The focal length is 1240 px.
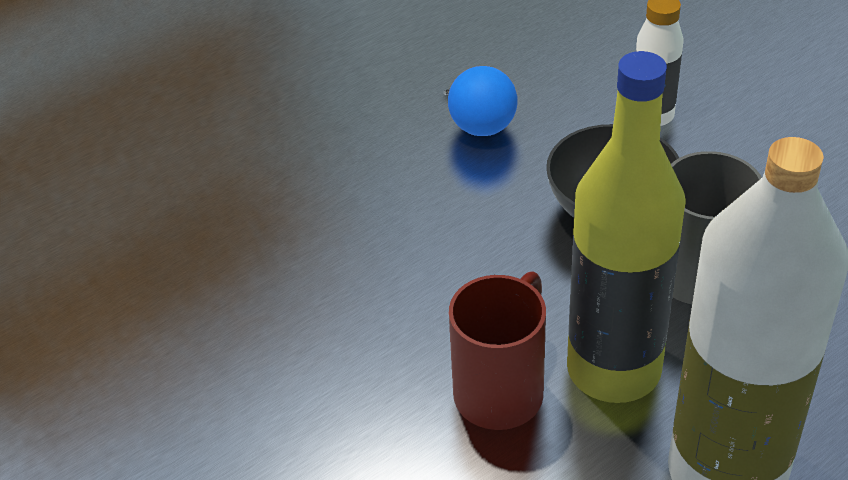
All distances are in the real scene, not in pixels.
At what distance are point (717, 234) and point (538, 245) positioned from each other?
0.352m

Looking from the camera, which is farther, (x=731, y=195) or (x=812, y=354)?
(x=731, y=195)

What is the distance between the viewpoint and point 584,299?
2.981 ft

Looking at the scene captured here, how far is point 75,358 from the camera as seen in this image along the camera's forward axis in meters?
1.032

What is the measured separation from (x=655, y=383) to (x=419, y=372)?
188mm

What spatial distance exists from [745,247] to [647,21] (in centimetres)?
45.4

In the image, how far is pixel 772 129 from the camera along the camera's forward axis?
118.9cm

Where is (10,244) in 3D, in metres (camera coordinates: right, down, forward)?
(-0.377, 0.004, 1.131)

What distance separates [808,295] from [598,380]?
258mm

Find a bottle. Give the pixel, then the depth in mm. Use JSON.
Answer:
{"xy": [625, 246], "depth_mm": 848}

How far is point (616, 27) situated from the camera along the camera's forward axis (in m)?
1.316

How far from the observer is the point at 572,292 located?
3.044 ft

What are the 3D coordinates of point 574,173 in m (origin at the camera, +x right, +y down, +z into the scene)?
(0.138, -0.061, 1.137)

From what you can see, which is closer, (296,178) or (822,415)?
(822,415)

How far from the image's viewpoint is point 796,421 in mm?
828

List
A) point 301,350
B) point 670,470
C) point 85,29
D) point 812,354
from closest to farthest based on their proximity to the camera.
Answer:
1. point 812,354
2. point 670,470
3. point 301,350
4. point 85,29

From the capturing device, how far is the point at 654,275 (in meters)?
0.873

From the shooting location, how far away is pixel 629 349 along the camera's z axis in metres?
0.926
